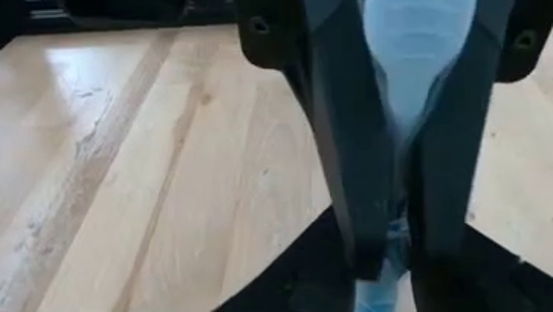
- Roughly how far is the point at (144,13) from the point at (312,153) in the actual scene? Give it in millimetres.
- 213 millimetres
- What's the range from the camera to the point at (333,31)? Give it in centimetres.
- 8 centimetres
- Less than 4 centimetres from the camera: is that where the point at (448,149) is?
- No
